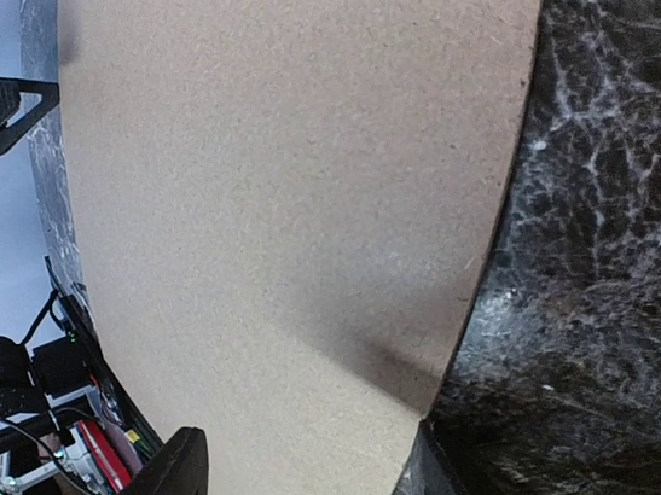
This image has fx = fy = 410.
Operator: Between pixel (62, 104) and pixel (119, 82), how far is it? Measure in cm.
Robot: 13.2 cm
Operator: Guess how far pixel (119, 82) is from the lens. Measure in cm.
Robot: 16.2 cm
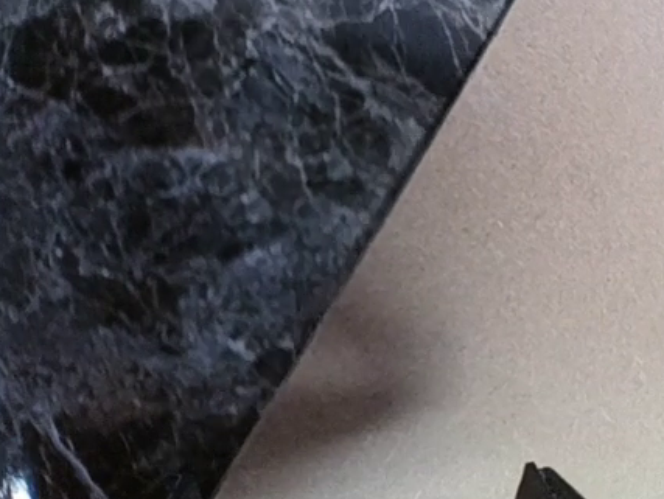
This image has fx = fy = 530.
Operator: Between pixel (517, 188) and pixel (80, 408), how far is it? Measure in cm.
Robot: 10.6 cm
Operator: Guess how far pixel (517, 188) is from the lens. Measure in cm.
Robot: 12.1 cm
